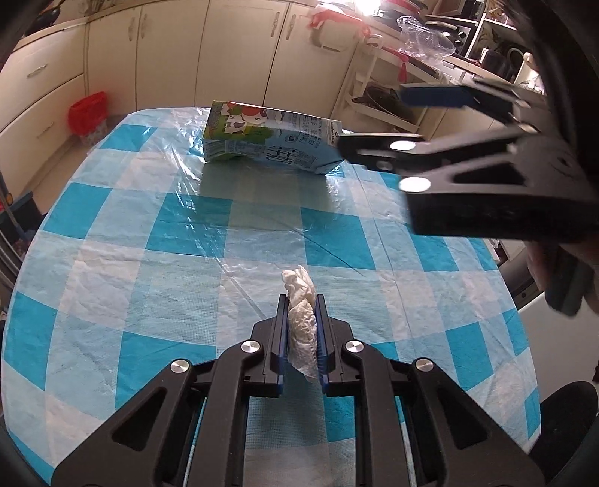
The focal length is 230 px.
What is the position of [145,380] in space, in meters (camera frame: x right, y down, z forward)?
(-0.077, 0.069, 0.083)

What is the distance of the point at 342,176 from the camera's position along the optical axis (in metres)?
0.24

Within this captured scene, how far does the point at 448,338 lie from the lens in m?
0.14

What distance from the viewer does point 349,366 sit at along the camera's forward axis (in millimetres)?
72

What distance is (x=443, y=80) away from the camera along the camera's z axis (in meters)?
0.70

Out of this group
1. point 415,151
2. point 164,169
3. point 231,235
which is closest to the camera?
point 415,151

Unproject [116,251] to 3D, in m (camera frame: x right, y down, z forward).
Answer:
(-0.120, 0.005, 0.119)

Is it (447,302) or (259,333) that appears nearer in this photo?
(259,333)

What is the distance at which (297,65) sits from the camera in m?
0.87

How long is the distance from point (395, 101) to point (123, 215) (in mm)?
1187

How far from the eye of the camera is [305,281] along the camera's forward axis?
0.12 metres

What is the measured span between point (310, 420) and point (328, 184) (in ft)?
0.65

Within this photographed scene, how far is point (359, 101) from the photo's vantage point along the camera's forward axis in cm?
82.6

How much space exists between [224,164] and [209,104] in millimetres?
1104

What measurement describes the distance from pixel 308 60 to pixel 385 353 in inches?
46.85

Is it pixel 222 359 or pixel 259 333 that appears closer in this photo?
pixel 222 359

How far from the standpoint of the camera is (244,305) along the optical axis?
0.13m

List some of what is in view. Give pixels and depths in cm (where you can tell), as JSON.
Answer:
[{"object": "milk carton", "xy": [270, 139], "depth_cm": 17.5}, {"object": "crumpled white tissue", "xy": [301, 322], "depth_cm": 10.1}, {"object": "tabletop", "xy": [112, 262], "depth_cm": 11.3}, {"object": "cream cabinets", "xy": [169, 56]}, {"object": "red bin", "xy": [88, 112]}]
